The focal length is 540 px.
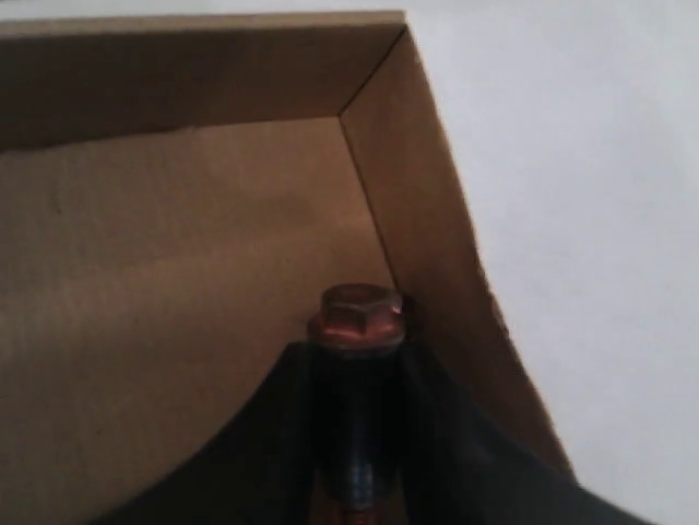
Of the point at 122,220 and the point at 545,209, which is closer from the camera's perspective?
the point at 122,220

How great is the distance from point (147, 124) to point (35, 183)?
0.099ft

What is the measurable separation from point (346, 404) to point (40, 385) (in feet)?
0.236

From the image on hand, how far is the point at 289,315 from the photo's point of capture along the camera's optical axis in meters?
0.150

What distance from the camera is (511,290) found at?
188 mm

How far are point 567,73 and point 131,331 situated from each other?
7.64 inches

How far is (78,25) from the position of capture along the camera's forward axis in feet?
0.317

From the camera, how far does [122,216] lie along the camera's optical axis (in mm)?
139

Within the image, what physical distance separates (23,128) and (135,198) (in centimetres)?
2.9

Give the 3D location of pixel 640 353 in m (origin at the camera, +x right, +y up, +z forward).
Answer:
(0.109, -0.043, 0.205)

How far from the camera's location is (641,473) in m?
0.192

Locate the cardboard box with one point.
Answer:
(428, 246)

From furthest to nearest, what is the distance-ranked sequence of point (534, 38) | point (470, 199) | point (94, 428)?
point (534, 38) → point (470, 199) → point (94, 428)

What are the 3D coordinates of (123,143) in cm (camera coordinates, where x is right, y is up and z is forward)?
(-6.0, 2.5, 14.3)

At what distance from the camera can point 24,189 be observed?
0.430 ft

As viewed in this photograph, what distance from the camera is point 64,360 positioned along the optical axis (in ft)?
0.412

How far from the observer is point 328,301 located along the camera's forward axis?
10.7cm
